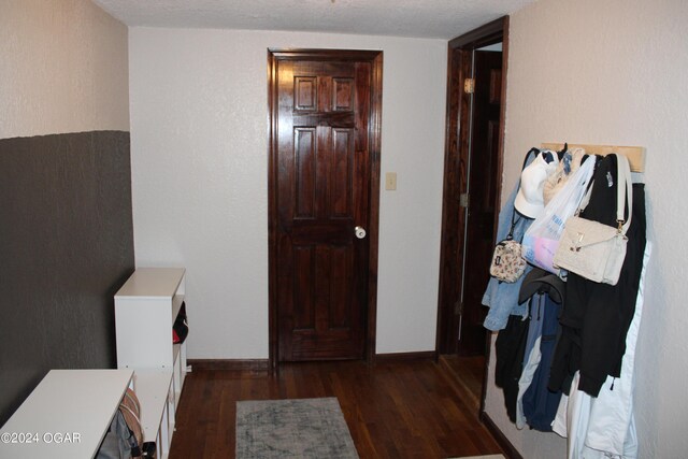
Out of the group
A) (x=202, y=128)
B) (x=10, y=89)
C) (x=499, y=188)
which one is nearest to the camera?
(x=10, y=89)

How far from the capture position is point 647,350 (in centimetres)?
201

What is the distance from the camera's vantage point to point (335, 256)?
3994 mm

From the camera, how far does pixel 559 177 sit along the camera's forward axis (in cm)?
226

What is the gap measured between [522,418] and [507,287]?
54cm

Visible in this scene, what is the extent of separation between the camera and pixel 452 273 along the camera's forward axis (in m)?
4.07

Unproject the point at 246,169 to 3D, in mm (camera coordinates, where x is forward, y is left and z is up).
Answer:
(3785, 621, 384)

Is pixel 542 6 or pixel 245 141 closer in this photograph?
pixel 542 6

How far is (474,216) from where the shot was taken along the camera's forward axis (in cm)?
406

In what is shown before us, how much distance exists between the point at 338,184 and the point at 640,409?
7.63ft

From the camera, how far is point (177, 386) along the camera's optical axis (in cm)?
354

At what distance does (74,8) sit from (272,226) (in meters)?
1.74

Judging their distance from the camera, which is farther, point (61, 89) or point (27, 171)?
point (61, 89)

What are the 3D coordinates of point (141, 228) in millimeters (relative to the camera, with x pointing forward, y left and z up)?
(3748, 1280, 7)

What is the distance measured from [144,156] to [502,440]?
266 cm

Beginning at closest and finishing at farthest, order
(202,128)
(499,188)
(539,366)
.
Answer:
1. (539,366)
2. (499,188)
3. (202,128)

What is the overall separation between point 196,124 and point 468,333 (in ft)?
7.64

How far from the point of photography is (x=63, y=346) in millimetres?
2385

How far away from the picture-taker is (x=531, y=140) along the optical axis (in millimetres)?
2768

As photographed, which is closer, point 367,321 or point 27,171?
point 27,171

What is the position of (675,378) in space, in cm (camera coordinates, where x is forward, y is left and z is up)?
(189, -105, -48)

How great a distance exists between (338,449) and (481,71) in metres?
2.48

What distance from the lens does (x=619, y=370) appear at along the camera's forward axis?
1988mm
